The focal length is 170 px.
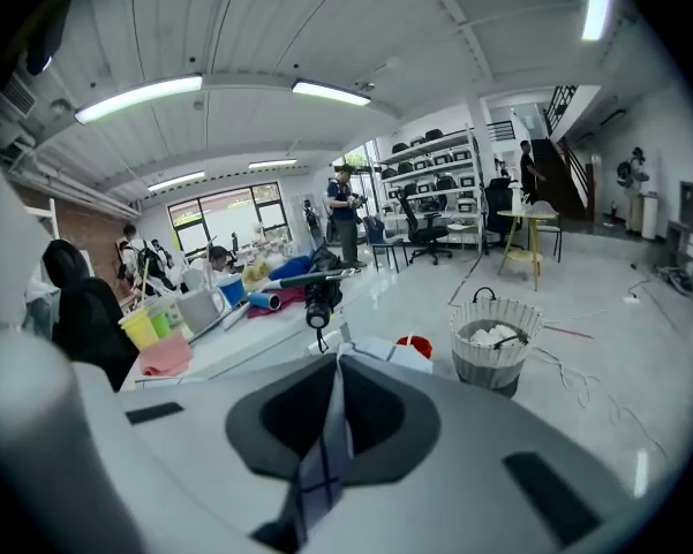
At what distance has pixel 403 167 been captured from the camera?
120.53 inches

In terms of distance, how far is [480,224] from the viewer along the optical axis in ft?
7.760

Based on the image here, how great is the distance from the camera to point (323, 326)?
0.940ft

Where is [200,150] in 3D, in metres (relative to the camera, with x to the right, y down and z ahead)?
(-2.820, -2.479, 2.276)

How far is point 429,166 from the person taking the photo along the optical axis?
269.8cm

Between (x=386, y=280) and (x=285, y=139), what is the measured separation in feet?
12.530

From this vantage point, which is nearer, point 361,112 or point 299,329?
point 299,329

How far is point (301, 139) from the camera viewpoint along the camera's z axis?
3441 mm

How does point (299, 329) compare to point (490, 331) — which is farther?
point (490, 331)

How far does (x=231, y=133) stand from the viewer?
2.236m

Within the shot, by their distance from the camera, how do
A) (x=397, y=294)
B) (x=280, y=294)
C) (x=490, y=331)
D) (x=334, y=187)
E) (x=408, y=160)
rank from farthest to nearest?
(x=408, y=160) → (x=334, y=187) → (x=397, y=294) → (x=490, y=331) → (x=280, y=294)

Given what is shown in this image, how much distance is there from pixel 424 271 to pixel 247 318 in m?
2.338

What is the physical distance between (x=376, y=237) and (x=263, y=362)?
2470 mm

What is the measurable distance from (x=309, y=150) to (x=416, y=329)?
4.687 m

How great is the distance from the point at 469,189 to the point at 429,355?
9.144 feet

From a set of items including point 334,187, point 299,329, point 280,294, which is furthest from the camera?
point 334,187

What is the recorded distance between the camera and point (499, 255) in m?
2.201

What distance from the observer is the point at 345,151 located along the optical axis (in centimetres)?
430.4

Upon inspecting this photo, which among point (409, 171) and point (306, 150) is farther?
point (306, 150)

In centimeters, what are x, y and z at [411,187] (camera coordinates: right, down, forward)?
(130.6, -179.6, 317.0)

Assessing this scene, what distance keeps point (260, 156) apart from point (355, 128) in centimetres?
241.4

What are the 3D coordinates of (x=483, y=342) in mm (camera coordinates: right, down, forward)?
(722, 345, 761)

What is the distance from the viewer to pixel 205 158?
8.047ft
